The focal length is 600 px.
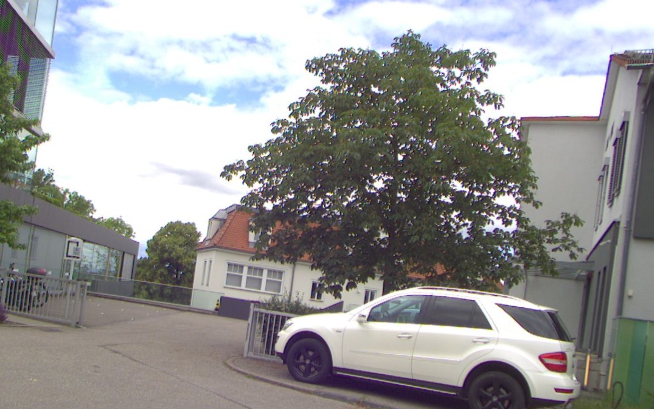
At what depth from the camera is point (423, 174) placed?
39.5ft

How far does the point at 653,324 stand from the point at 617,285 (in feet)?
9.56

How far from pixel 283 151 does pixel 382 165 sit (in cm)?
237

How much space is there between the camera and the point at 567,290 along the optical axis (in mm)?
24213

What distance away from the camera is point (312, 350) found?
10152 millimetres

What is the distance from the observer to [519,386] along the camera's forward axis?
850 centimetres

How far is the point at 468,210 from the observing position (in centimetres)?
1226

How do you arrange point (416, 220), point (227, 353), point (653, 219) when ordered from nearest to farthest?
point (227, 353) → point (416, 220) → point (653, 219)

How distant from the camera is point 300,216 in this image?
14.3m

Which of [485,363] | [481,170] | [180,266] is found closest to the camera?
[485,363]

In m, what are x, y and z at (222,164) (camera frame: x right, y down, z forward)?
(-2.57, -0.94, 14.63)

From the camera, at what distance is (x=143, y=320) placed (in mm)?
20172

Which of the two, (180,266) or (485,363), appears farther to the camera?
(180,266)

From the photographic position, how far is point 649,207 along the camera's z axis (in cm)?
1558

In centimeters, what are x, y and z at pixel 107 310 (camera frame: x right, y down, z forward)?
(-821, 378, 2136)

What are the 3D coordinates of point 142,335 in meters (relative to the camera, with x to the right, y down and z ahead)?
(-4.76, 3.20, 14.75)

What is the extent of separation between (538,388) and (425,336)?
163cm

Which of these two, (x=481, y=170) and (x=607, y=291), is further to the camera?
(x=607, y=291)

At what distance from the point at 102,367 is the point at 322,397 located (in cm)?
337

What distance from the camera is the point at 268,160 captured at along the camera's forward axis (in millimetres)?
12883

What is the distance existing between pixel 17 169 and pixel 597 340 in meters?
15.3

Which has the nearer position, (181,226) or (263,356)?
(263,356)

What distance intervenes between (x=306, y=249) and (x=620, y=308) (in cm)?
782
